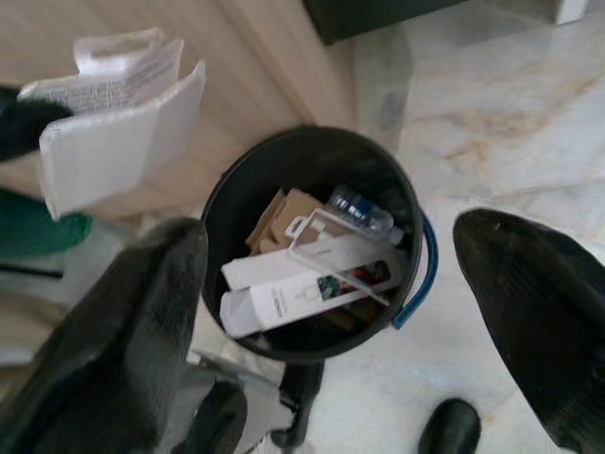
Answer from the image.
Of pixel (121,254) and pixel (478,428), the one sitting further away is pixel (478,428).
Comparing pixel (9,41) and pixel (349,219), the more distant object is pixel (349,219).
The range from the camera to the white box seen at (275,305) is 52.5cm.
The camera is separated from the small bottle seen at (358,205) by 58.6cm.
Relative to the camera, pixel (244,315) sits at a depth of 49.7cm.
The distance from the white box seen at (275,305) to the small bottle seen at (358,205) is 19.7cm.
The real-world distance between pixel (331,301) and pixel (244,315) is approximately 12.4cm.
